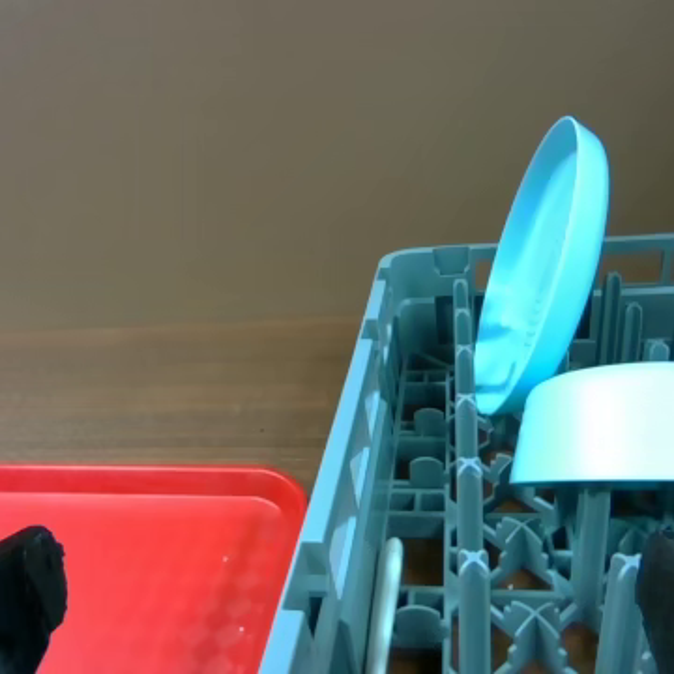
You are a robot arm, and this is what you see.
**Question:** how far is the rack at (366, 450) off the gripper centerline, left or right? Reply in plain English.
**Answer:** Roughly 0.3 inches right for the rack at (366, 450).

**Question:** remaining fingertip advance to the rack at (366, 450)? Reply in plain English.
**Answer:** 6.9 inches from the fingertips.

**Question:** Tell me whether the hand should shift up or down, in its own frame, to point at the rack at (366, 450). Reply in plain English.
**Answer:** Shift down.

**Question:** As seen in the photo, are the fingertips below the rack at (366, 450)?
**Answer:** Yes.

